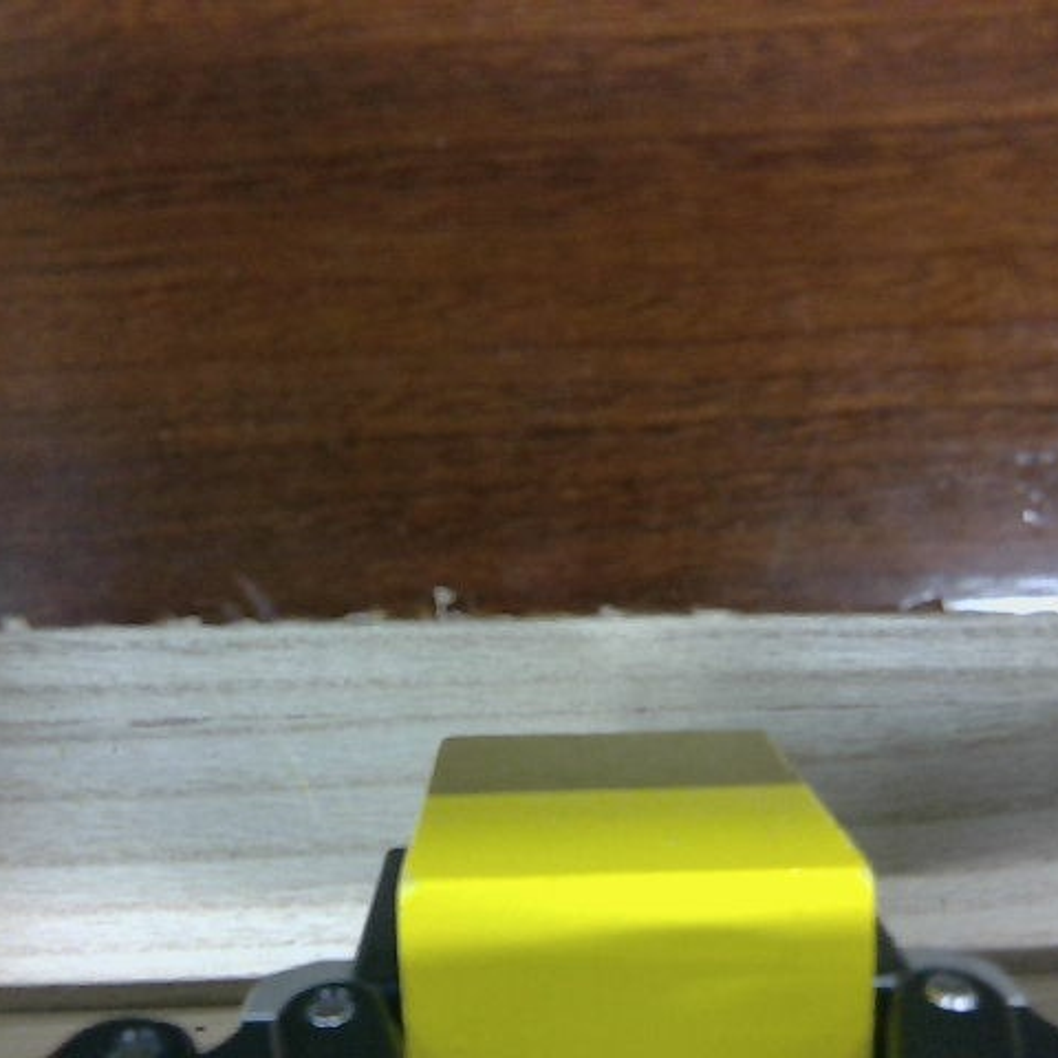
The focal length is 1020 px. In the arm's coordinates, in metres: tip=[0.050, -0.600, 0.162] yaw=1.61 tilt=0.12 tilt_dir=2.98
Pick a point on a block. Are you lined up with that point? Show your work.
Block: pixel (631, 904)
Where the gripper would land: (605, 899)
Offset right in the picture ~ -0.001 m
Offset up in the picture ~ 0.016 m
Picture right, in the arm's axes = (cos(yaw), sin(yaw)) = (cos(1.61), sin(1.61)) = (-0.039, 0.999)
Picture up, in the arm's axes = (-sin(yaw), cos(yaw)) = (-0.999, -0.039)
Move = offset right * picture right + offset up * picture up = -0.001 * (-0.039, 0.999) + 0.016 * (-0.999, -0.039) = (-0.016, -0.002) m
New position = tip + move = (0.050, -0.600) + (-0.016, -0.002) = (0.034, -0.602) m
Length of the move = sqrt((-0.016)**2 + (-0.002)**2) = 0.016 m
Lined up (within 0.02 m)? 0.016 < 0.02, so yes
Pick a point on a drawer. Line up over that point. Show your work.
Drawer: pixel (148, 794)
Where the gripper would land: (605, 899)
Offset right in the picture ~ -0.087 m
Offset up in the picture ~ 0.006 m
Picture right, in the arm's axes = (cos(yaw), sin(yaw)) = (cos(1.61), sin(1.61)) = (-0.039, 0.999)
Picture up, in the arm's axes = (-sin(yaw), cos(yaw)) = (-0.999, -0.039)
Move = offset right * picture right + offset up * picture up = -0.087 * (-0.039, 0.999) + 0.006 * (-0.999, -0.039) = (-0.003, -0.087) m
New position = tip + move = (0.050, -0.600) + (-0.003, -0.087) = (0.047, -0.687) m
Length of the move = sqrt((-0.003)**2 + (-0.087)**2) = 0.087 m
Lined up before moving (within 0.02 m)? 0.087 >= 0.02, so no
